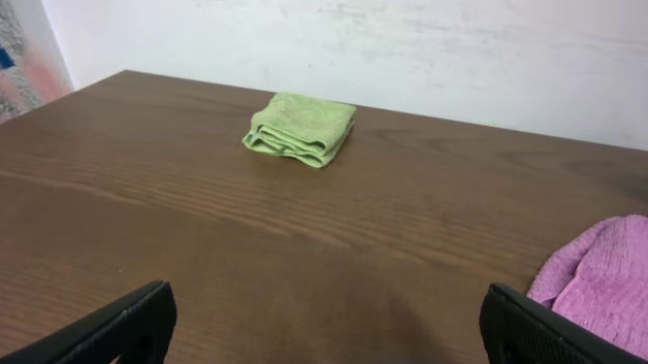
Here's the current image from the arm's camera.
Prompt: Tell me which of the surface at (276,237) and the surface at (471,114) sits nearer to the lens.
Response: surface at (276,237)

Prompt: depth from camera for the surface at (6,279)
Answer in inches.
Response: 10.8

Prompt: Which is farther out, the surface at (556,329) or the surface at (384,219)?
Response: surface at (384,219)

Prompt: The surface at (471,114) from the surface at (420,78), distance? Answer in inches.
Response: 4.5

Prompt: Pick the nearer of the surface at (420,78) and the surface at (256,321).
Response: surface at (256,321)

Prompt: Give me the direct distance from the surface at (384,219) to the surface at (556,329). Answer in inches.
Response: 11.8

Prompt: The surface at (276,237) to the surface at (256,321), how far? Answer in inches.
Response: 3.6

